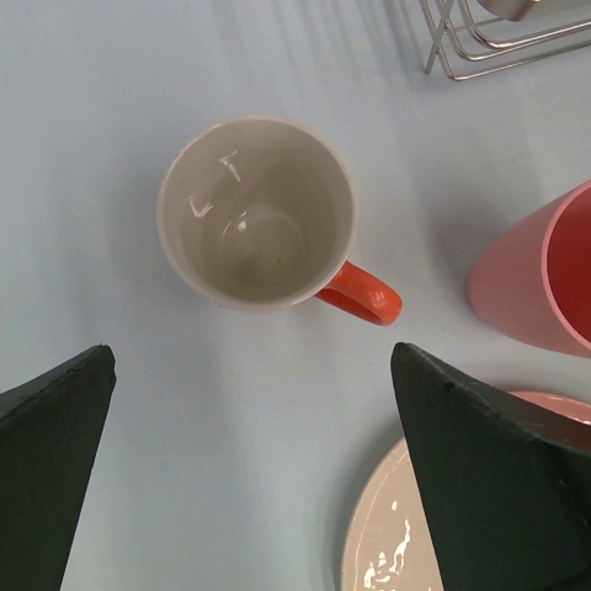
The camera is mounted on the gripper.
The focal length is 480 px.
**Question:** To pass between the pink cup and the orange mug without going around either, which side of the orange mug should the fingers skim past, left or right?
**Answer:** right

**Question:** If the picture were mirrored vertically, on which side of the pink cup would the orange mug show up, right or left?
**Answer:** left

